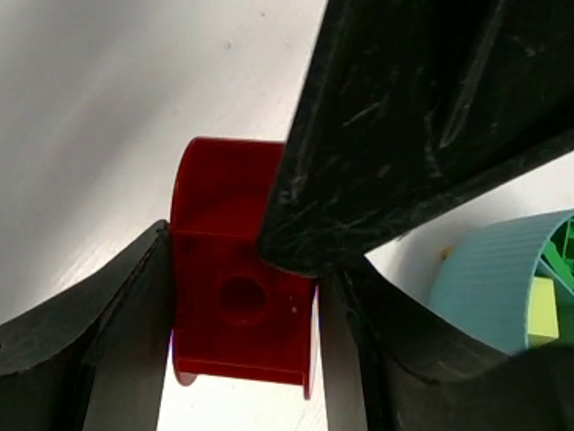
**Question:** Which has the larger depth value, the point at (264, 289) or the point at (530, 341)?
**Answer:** The point at (530, 341).

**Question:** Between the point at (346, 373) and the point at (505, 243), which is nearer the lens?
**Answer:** The point at (346, 373).

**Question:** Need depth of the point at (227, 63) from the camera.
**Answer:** 358 mm.

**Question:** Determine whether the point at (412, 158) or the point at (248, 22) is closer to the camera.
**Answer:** The point at (412, 158).

